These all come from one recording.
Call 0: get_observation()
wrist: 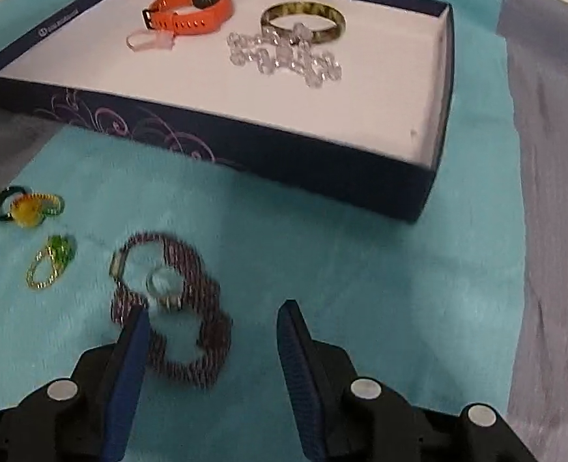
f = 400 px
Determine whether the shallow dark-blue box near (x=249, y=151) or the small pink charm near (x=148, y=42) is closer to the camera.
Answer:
The shallow dark-blue box.
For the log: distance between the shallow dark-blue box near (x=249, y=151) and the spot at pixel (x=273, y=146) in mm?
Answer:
14 millimetres.
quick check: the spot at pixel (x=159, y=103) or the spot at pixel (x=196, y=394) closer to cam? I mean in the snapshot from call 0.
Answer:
The spot at pixel (x=196, y=394).
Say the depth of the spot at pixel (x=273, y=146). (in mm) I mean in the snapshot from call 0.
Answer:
157 millimetres.
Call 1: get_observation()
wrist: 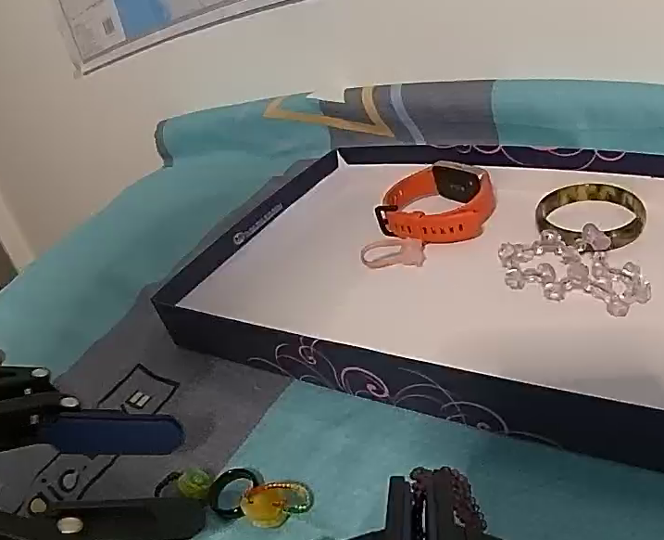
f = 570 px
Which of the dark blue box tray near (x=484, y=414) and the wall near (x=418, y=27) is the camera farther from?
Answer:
The wall.
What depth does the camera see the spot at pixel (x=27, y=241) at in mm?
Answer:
1358 millimetres.
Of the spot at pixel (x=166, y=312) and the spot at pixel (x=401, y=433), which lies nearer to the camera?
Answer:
The spot at pixel (x=401, y=433).
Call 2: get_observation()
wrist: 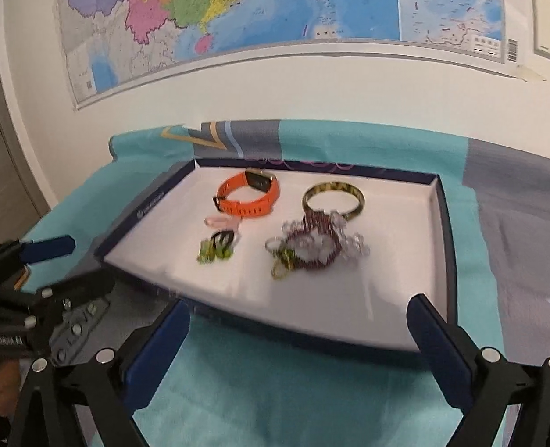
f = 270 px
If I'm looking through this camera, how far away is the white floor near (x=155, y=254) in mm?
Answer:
249 millimetres.
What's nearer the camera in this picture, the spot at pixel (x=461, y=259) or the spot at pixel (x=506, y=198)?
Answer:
The spot at pixel (x=461, y=259).
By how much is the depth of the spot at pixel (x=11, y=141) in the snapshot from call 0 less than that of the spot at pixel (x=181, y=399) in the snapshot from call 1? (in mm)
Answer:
72 millimetres.
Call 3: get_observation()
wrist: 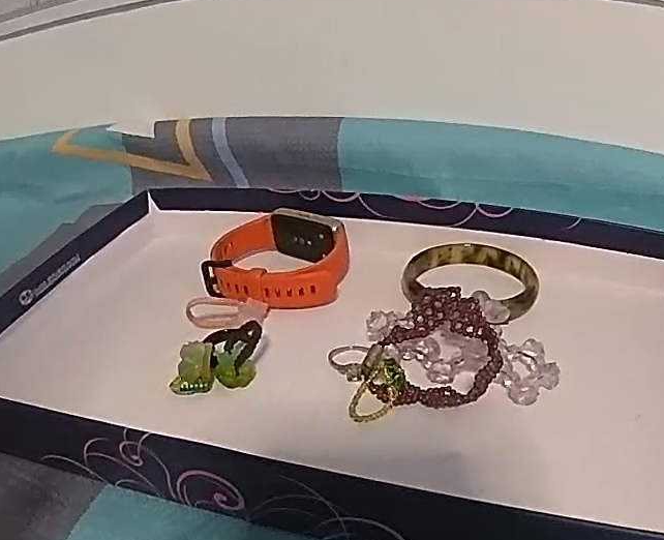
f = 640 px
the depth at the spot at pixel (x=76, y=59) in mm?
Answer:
460 millimetres.
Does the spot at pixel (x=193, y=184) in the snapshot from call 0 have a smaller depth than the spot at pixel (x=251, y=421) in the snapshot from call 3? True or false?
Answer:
True.
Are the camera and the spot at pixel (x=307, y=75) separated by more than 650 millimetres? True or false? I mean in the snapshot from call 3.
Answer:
False.
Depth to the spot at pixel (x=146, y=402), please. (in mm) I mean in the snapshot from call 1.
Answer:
281 millimetres.
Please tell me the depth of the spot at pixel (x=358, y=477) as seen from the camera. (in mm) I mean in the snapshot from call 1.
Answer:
201 millimetres.
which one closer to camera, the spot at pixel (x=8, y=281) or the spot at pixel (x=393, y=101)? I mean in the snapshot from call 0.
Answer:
The spot at pixel (x=8, y=281).
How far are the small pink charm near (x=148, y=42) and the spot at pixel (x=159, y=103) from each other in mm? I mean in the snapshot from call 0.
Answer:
133 millimetres.
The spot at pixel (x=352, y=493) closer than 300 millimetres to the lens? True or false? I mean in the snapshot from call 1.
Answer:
True.
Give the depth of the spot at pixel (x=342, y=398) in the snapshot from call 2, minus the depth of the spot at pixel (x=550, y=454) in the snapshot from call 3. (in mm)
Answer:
-67 millimetres.
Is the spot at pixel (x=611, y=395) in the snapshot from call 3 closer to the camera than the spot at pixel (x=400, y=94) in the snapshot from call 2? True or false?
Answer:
True.
